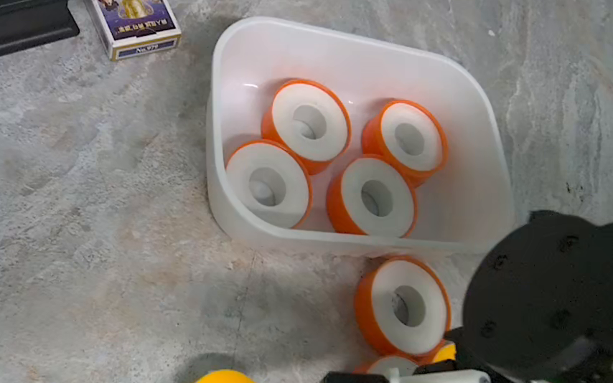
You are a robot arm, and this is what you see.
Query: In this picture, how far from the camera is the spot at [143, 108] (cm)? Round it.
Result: 37 cm
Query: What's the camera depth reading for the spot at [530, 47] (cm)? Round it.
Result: 61 cm
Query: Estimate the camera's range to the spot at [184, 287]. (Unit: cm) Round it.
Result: 33 cm
